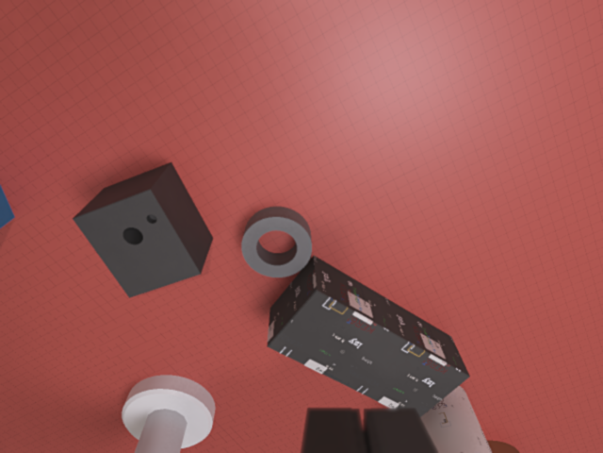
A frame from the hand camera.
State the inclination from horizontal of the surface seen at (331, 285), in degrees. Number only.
90

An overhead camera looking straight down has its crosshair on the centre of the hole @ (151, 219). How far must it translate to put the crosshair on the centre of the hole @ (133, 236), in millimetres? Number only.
20

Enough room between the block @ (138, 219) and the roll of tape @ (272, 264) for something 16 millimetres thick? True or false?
true

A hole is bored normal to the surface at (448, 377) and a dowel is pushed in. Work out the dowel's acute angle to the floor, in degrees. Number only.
90

